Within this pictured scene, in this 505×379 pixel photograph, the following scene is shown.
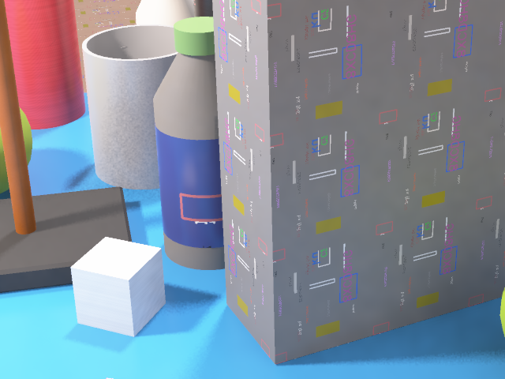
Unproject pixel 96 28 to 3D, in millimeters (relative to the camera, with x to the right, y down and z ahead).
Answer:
(-592, -613, 3844)

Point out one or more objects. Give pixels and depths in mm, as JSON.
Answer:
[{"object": "block", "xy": [118, 286], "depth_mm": 527}]

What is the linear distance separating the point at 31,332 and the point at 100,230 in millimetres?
90

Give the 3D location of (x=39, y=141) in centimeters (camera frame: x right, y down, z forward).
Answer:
(-16.3, -3.7, 77.5)

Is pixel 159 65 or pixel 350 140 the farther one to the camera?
pixel 159 65

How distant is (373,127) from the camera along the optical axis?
477mm

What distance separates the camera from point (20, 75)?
77.7 cm

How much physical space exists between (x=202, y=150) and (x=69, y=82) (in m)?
0.27

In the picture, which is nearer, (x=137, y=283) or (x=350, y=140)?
(x=350, y=140)

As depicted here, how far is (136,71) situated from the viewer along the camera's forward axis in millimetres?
658

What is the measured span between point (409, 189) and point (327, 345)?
0.09 meters

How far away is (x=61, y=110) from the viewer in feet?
2.62

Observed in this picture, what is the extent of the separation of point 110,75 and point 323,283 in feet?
0.78

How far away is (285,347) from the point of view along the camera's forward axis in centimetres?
50.9

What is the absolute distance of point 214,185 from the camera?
572 mm

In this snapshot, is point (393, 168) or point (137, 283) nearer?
point (393, 168)

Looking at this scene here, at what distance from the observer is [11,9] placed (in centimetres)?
75.4

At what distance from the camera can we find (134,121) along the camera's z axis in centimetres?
67.3
